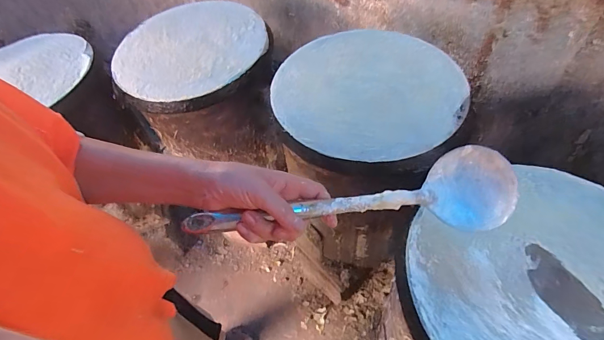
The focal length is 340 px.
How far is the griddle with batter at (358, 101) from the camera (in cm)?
66.6
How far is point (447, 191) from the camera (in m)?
0.332
